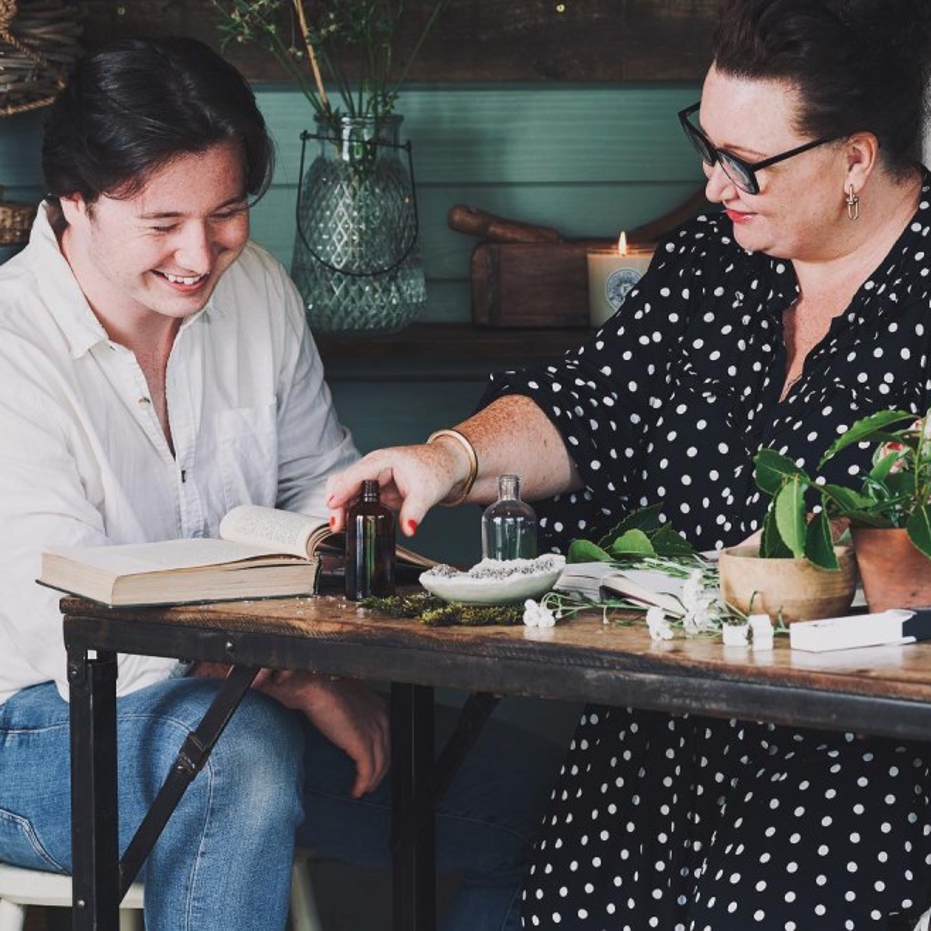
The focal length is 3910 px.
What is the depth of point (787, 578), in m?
3.681
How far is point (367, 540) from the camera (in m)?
3.892
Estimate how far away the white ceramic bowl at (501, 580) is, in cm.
380.0
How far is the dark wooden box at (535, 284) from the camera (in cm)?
508.1
